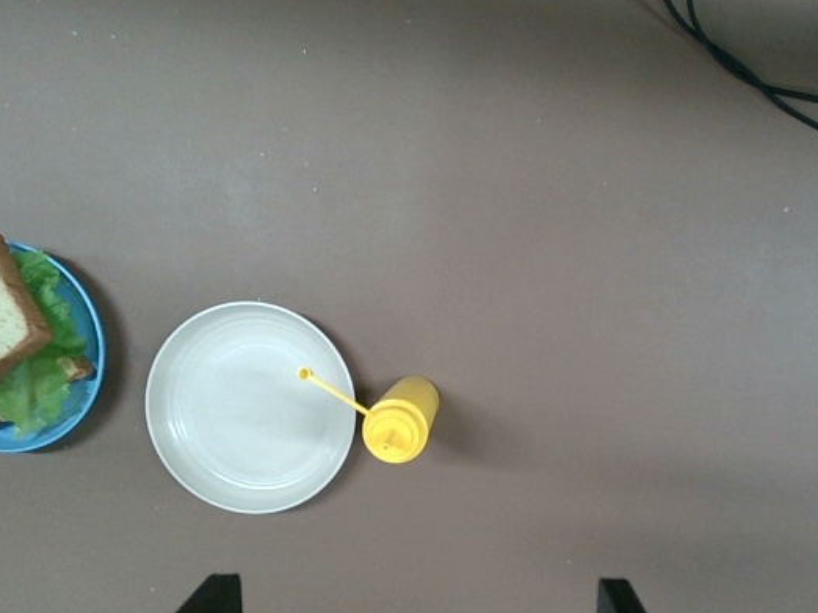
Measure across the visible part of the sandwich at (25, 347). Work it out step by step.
Physical size ≈ 16.8 cm
Opposite edges: (25, 253), (25, 433)
Apparent size = 433 - 253 = 180 px
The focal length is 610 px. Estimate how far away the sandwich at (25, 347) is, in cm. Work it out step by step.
Depth = focal length * physical size / apparent size = 610 * 16.8 / 180 = 56.9 cm
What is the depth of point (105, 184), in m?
0.57
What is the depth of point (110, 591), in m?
0.61
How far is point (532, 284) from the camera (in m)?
0.56
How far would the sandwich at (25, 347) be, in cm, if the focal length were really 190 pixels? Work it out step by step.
Depth = focal length * physical size / apparent size = 190 * 16.8 / 180 = 17.7 cm
